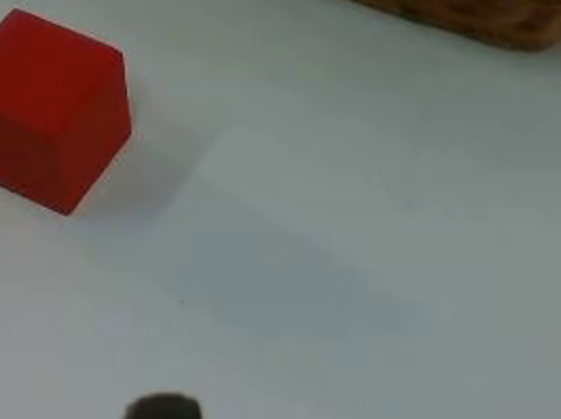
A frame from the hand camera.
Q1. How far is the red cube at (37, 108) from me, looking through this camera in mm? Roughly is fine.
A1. 450 mm

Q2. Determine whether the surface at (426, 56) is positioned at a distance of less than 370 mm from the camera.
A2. no

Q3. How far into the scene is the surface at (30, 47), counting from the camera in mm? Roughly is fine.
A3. 466 mm

